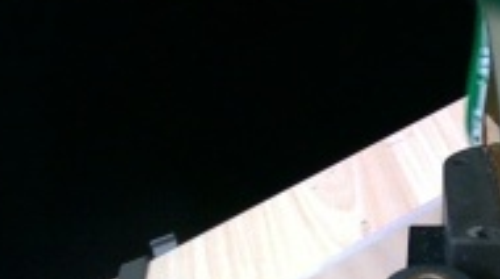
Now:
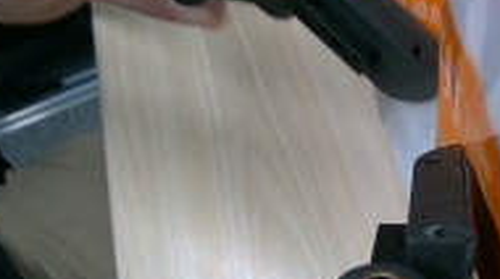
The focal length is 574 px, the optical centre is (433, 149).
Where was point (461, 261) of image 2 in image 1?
on the gripper
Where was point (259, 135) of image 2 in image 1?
out of view
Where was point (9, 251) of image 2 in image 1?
out of view
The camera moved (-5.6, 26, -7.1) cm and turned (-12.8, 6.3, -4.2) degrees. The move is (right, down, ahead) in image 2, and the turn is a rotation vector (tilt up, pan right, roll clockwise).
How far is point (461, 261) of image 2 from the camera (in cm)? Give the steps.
Same point in image 1: it moves with the camera, so can't triangulate
Depth by eye ≈ 7.5 cm
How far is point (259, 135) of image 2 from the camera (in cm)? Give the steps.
Same point in image 1: out of view, so can't triangulate
Depth by eye ≈ 26.9 cm
